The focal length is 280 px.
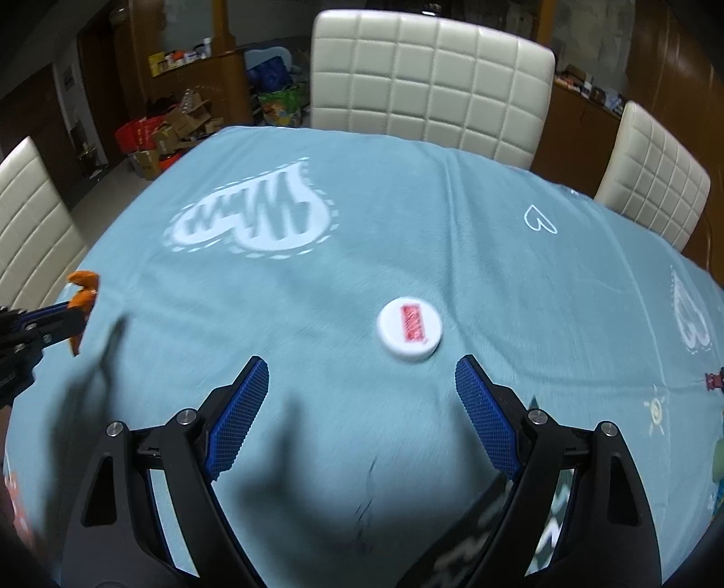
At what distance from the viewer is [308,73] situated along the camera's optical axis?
101.18 inches

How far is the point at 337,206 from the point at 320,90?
30.0 cm

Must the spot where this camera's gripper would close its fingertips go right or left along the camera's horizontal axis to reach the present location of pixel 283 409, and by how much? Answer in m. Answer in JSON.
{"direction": "left", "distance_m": 0.043}

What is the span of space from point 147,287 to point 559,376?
1.049 ft

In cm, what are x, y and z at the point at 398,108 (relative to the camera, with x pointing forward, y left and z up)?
(38.4, -6.1, 29.8)

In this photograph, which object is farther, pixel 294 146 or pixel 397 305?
pixel 294 146

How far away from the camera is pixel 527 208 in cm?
25.9

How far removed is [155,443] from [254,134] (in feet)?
1.386

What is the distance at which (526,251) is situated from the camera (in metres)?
0.218

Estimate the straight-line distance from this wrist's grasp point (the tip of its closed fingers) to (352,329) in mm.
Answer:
43

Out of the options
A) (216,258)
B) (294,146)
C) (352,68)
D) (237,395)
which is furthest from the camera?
(352,68)

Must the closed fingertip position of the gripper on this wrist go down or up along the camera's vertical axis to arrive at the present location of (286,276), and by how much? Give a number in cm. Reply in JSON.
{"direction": "up", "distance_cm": 4.6}

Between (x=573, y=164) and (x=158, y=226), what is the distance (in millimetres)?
655

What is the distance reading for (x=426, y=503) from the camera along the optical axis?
0.109 metres

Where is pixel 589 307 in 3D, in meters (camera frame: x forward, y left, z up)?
(0.184, -0.200, -0.015)

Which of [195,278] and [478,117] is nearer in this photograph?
[195,278]

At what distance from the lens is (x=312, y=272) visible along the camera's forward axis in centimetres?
19.4

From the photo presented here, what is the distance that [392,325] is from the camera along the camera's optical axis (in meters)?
0.160

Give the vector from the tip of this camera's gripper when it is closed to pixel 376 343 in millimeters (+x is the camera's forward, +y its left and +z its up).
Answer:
(35, -8, 5)

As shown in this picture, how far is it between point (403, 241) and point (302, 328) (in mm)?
104

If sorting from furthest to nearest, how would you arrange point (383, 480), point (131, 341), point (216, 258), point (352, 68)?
1. point (352, 68)
2. point (216, 258)
3. point (131, 341)
4. point (383, 480)

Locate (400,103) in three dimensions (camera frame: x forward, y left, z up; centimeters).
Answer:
(37.8, -6.4, 30.4)

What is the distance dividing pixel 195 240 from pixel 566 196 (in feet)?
1.451

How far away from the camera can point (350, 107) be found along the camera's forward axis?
39.5cm

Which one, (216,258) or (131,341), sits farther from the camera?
(216,258)

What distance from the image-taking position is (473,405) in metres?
0.088

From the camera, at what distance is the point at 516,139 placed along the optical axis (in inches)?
13.98
